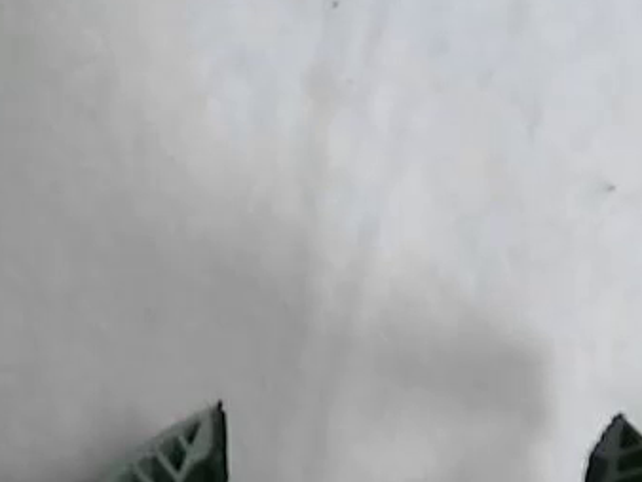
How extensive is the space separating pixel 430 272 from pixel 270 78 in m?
0.04

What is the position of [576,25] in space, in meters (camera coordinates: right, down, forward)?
(0.038, -0.032, 0.131)

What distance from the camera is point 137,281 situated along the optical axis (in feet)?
0.48

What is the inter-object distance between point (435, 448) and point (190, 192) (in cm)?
5.8

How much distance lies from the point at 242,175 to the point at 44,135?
0.04m

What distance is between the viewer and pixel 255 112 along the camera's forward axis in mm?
141

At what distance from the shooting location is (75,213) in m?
0.15

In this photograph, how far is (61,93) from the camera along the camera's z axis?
0.15 metres

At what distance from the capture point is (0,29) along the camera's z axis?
148mm

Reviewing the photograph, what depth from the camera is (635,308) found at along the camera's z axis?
0.13 m

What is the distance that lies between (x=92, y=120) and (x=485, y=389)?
0.260ft

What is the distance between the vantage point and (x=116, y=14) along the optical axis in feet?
0.47

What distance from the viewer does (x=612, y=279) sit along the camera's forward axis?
13.1 cm

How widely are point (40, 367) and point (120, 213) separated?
1.25 inches

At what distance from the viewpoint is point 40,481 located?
151 mm

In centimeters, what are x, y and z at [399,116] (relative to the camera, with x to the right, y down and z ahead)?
(1.2, -1.9, 13.6)

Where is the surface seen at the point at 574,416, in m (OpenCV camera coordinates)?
(0.039, 0.027, 0.133)

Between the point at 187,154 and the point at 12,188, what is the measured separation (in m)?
0.03
